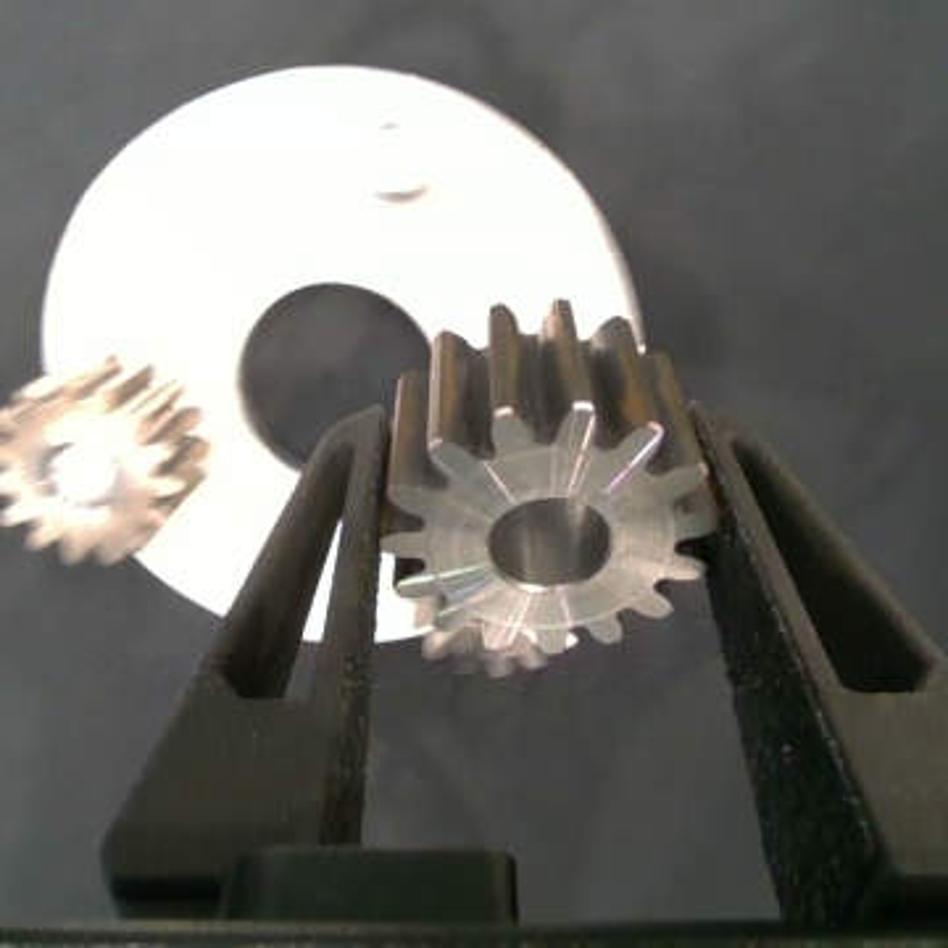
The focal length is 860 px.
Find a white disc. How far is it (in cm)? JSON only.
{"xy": [333, 175], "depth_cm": 18.5}
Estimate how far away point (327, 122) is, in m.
0.181
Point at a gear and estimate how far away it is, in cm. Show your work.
Position in the image: (93, 451)
Endpoints: (18, 391), (164, 520)
Span in pixels = sqrt((164 - 18)^2 + (520 - 391)^2) = 195 px
Real span ≈ 4.0 cm
Distance = focal length * real span / span in pixels = 860 * 4.0 / 195 = 17.6 cm
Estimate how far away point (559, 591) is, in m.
0.110
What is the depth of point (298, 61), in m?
0.181
